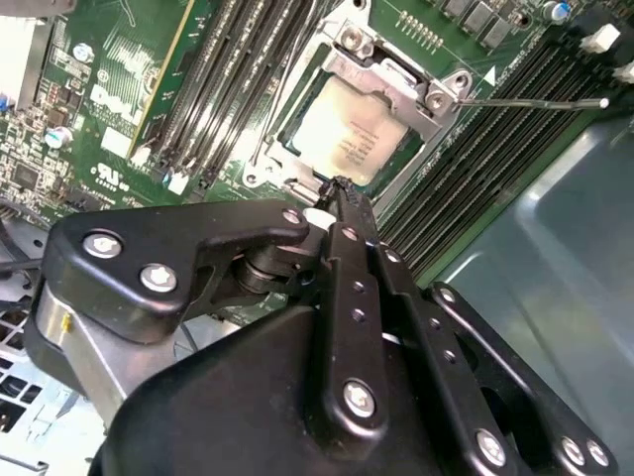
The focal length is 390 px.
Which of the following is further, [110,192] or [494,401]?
[110,192]

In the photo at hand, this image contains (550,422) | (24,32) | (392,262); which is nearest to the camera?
(550,422)

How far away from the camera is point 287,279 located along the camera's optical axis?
118 millimetres

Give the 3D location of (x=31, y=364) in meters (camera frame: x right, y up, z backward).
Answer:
(-0.169, -0.077, -0.230)

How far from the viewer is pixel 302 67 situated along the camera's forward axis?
0.574ft

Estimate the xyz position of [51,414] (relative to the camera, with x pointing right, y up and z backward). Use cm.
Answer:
(-14.8, -10.0, -21.6)

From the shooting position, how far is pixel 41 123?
19.4cm

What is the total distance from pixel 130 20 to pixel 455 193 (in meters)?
0.172

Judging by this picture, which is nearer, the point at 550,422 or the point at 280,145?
the point at 550,422

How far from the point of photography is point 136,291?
0.067 meters

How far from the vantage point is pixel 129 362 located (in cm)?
6.8

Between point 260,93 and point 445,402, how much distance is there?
6.01 inches

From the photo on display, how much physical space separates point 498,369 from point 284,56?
0.148m

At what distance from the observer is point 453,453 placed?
66mm

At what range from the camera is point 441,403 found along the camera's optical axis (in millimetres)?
74

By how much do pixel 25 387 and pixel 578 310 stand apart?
0.279 metres

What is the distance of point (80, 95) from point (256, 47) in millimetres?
90

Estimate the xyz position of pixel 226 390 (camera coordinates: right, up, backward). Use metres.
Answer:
(-0.014, -0.025, -0.063)

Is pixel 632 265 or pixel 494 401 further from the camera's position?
pixel 632 265

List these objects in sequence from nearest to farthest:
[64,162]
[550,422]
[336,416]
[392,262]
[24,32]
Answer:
[336,416] < [550,422] < [392,262] < [24,32] < [64,162]

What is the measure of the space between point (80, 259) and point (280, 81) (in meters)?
0.135

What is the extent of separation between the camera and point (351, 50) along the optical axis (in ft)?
0.545

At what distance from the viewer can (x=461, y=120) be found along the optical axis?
18.4cm
